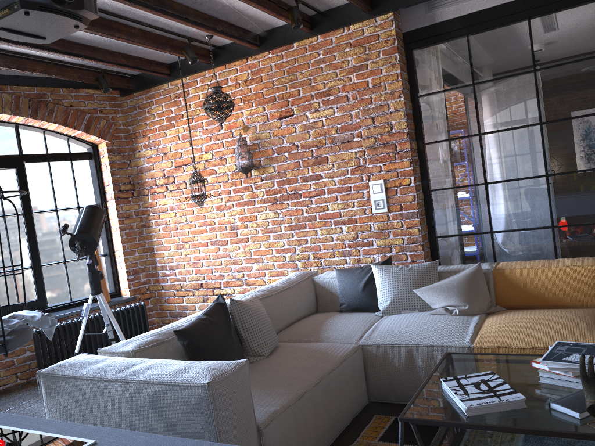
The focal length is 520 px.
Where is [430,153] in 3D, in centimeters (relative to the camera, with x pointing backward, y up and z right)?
(-408, 58, 105)

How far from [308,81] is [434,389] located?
9.56 feet

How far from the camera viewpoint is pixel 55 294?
39.0m

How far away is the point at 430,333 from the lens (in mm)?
2981

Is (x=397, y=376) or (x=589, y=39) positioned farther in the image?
(x=589, y=39)

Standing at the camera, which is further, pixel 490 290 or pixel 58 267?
pixel 58 267

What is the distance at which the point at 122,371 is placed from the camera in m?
2.18

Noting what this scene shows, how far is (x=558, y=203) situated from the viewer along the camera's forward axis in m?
3.68

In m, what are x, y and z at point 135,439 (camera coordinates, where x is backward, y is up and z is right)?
(-1.01, -0.42, -0.32)

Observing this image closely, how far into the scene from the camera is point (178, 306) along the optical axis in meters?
5.28

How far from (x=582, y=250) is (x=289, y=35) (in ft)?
9.19

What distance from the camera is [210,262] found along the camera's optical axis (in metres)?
5.01

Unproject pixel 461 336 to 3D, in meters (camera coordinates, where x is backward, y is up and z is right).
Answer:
(-2.88, -0.62, 0.92)

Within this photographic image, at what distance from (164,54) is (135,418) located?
139 inches

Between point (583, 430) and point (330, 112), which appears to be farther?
point (330, 112)

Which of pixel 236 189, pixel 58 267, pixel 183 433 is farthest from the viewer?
pixel 58 267

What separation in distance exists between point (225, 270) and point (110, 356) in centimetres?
239

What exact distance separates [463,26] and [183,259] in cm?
328

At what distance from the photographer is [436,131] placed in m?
4.04

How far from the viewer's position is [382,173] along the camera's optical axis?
4.08m

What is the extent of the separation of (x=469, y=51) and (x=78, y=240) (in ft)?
10.9

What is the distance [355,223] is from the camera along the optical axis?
423 cm

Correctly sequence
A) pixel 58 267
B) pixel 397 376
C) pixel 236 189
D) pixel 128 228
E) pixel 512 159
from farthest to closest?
pixel 58 267, pixel 128 228, pixel 236 189, pixel 512 159, pixel 397 376
